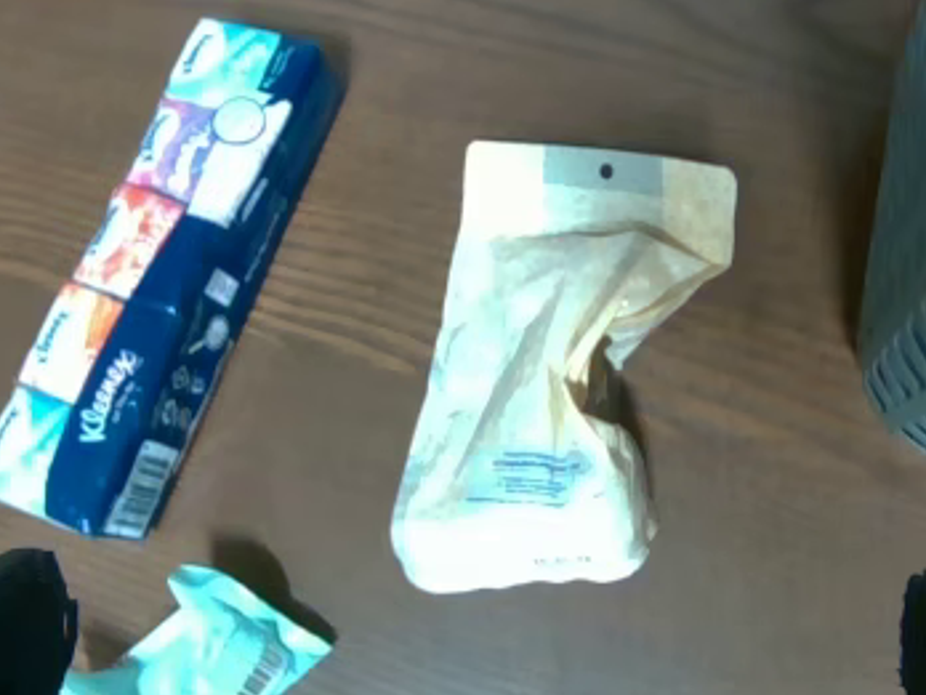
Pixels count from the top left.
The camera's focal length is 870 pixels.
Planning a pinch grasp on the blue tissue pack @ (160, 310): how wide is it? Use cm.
Just about 8.5cm.
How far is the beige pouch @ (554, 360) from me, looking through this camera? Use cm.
Estimated at 38.8cm.
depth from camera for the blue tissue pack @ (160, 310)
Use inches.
Its depth is about 16.2in.
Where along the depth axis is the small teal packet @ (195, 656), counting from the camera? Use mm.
The small teal packet @ (195, 656) sits about 385mm away.
